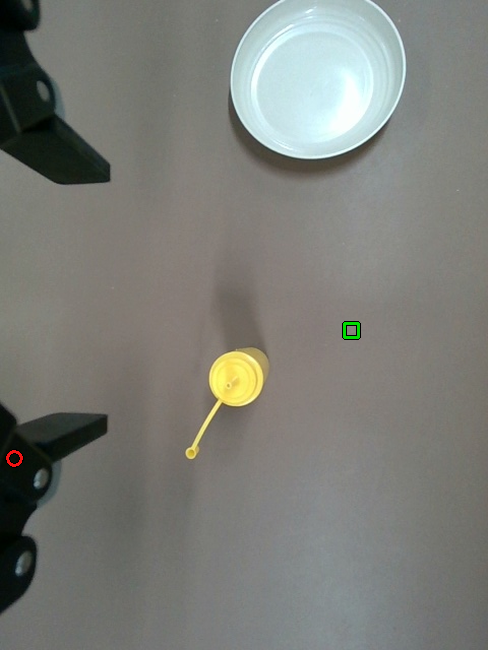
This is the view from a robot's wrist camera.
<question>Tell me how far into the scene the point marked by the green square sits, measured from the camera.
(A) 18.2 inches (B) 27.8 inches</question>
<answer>(A) 18.2 inches</answer>
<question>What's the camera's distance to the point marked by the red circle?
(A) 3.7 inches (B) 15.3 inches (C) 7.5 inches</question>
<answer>(A) 3.7 inches</answer>
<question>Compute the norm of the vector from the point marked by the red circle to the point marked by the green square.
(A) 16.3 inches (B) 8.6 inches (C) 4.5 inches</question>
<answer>(A) 16.3 inches</answer>
